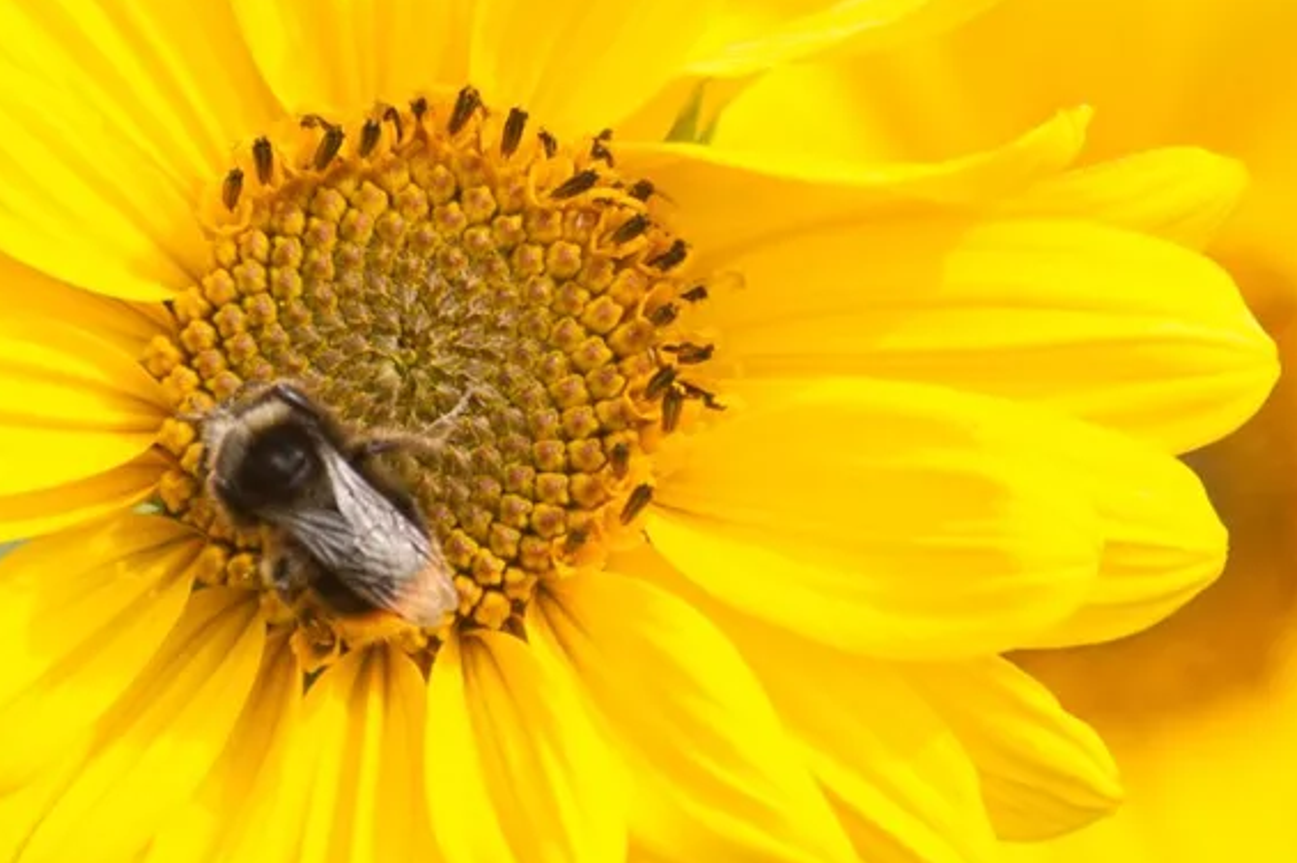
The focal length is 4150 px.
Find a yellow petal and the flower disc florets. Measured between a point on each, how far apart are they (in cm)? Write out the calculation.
Yellow petal: at (1008, 320), depth ≈ 20.0 cm
Flower disc florets: at (446, 333), depth ≈ 21.0 cm
Gap across the image ≈ 2.7 cm
Depth gap = 21.0 − 20.0 = 1.0 cm
Straight-line distance = √(gap across the image² + depth gap²) = √(2.7² + 1.0²) = 2.9 cm
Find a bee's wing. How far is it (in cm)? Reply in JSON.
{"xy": [373, 549], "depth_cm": 19.7}
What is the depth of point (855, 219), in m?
0.20
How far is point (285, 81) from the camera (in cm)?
20.6
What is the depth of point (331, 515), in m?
0.20
